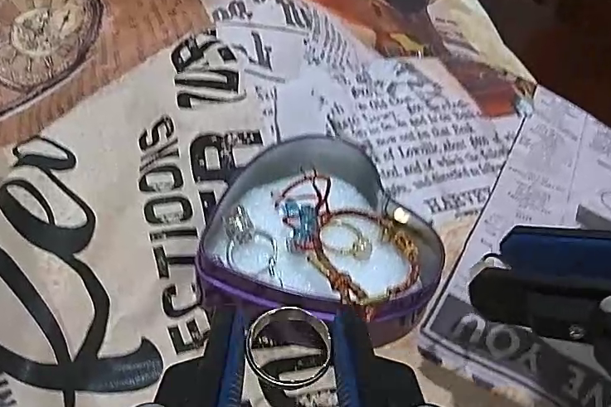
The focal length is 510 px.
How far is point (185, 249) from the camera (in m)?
0.23
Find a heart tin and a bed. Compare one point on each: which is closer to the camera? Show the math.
Heart tin: pixel (258, 294), depth ≈ 18.9 cm
Bed: pixel (42, 240), depth ≈ 23.5 cm
Compare the depths: 18.9 < 23.5
Answer: heart tin
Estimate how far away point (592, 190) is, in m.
0.29
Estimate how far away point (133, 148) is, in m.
0.27
